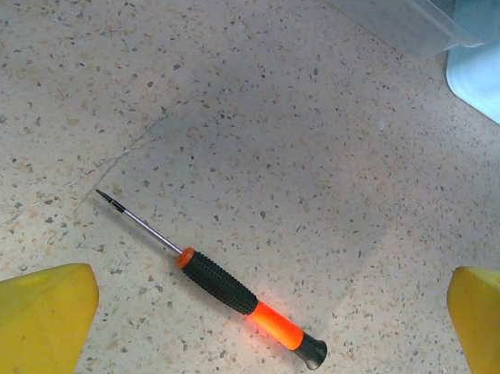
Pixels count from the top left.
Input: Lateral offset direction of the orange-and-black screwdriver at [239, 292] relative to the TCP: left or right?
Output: Left.
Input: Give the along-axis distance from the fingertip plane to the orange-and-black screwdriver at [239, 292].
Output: Around 58 millimetres.
